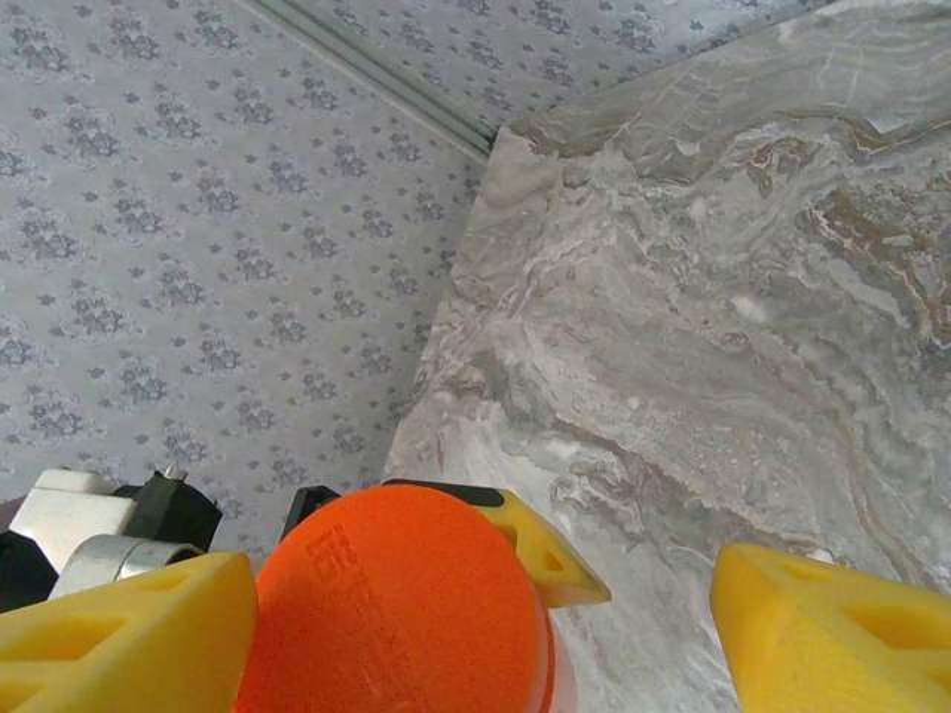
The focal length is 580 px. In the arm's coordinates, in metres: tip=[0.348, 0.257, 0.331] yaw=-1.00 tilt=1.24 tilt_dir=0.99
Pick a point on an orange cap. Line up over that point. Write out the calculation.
Orange cap: pixel (393, 609)
Going straight down, the gripper lands at: (484, 576)
Gap right in the picture ≈ -0.012 m
Gap up in the picture ≈ -0.004 m
Picture right, in the arm's axes = (cos(yaw), sin(yaw)) = (cos(-1.00), sin(-1.00)) = (0.540, -0.841)
Picture up, in the arm's axes = (-sin(yaw), cos(yaw)) = (0.841, 0.540)
Move = gap right * picture right + gap up * picture up = -0.012 * (0.540, -0.841) + (-0.004) * (0.841, 0.540) = (-0.010, 0.008) m
New position = tip + move = (0.348, 0.257) + (-0.010, 0.008) = (0.338, 0.265) m
Length of the move = sqrt((-0.010)^2 + 0.008^2) = 0.013 m
Lined up to begin with (within 0.02 m)? 0.013 < 0.02, so yes
